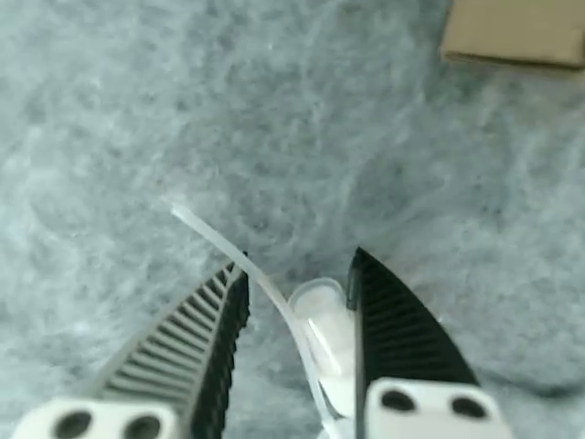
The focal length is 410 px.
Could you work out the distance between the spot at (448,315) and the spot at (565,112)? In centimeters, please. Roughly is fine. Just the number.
7

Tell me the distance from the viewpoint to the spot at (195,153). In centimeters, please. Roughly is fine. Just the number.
12

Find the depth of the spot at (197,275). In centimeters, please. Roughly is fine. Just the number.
13

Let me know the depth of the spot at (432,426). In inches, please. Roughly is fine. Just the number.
3

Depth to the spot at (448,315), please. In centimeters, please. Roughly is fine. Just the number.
14

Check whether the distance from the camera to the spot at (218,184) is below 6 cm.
no

